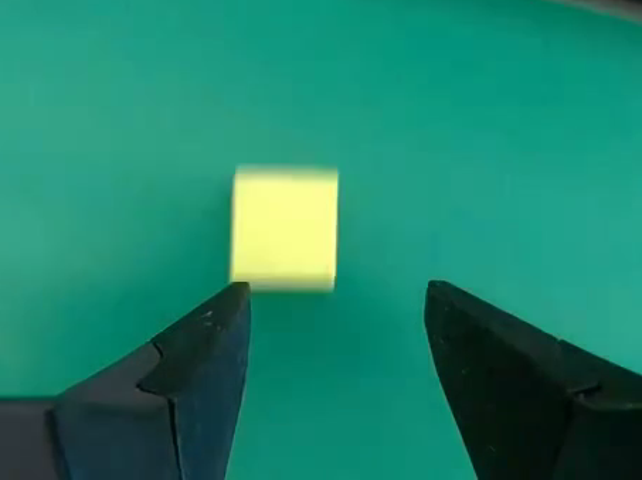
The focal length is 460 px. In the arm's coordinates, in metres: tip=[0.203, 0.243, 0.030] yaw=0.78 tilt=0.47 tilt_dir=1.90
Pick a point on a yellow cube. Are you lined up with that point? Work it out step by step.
Yellow cube: at (285, 228)
Where the gripper would land: (306, 299)
Error right in the image: about -0.010 m
Error up in the image: about 0.021 m
Image right, in the arm's axes = (cos(yaw), sin(yaw)) = (cos(0.78), sin(0.78)) = (0.711, 0.703)
Image up, in the arm's axes = (-sin(yaw), cos(yaw)) = (-0.703, 0.711)
Move = error right * image right + error up * image up = -0.010 * (0.711, 0.703) + 0.021 * (-0.703, 0.711) = (-0.022, 0.008) m
New position = tip + move = (0.203, 0.243) + (-0.022, 0.008) = (0.181, 0.251) m
Length of the move = sqrt((-0.022)^2 + 0.008^2) = 0.023 m
Lined up (within 0.02 m)? 0.023 >= 0.02, so no
